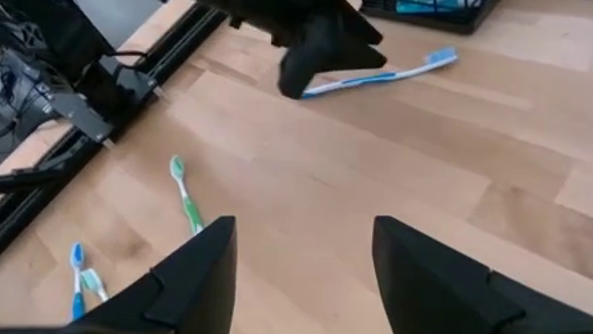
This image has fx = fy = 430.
Prompt: By how much, and which way, is the green toothbrush at [178, 169] off to the side of the gripper?
Response: Should be 4.8 inches left.

Prompt: How far is the blue-and-white toothbrush at [438, 59] in front of your fingers, counting only the direction they point?
Response: Estimated 15.4 inches.

Prompt: Looking at the gripper, is the blue-and-white toothbrush at [438, 59] off to its left or its right?
Response: Confirmed: right.

